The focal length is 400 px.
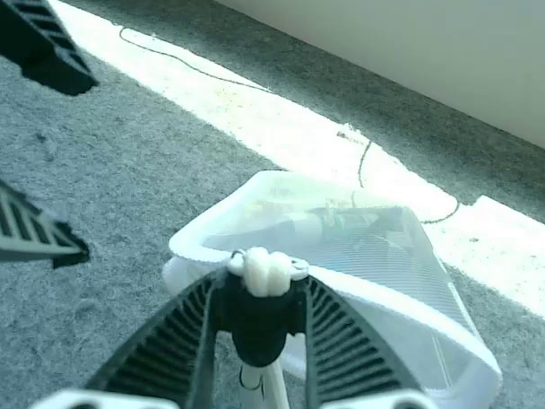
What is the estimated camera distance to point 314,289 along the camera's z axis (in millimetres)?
109

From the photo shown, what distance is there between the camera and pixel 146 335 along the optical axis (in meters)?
0.086

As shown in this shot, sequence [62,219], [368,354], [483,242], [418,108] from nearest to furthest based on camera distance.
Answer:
[368,354] → [62,219] → [483,242] → [418,108]

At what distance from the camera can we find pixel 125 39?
45.7 cm

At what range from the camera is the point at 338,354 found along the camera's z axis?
3.41 inches

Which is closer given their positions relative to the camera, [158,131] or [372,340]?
[372,340]

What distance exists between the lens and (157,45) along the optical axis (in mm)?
459

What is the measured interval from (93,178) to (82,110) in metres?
0.086

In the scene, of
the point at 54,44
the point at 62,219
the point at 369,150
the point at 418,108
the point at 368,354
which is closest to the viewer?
the point at 368,354

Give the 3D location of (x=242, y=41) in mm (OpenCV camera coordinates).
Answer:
(-36, -197, 490)

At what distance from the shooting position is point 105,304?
25.5cm

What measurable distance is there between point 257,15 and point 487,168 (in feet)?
1.118

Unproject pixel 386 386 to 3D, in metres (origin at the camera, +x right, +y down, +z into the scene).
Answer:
(0.022, 0.035, 0.077)

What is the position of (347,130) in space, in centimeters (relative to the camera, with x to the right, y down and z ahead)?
(7.6, -7.5, 40.5)

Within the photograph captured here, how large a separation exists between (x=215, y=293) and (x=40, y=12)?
3.46 inches

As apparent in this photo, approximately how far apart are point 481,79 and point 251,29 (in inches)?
11.03

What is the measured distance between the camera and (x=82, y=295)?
25.8 centimetres

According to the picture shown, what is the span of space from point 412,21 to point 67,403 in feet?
1.532

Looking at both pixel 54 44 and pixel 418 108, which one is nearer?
pixel 54 44

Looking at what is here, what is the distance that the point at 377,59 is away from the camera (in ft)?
1.564

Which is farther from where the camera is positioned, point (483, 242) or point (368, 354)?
point (483, 242)

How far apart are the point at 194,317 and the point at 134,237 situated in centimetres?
21.0

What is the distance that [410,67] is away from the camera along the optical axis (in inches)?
18.17
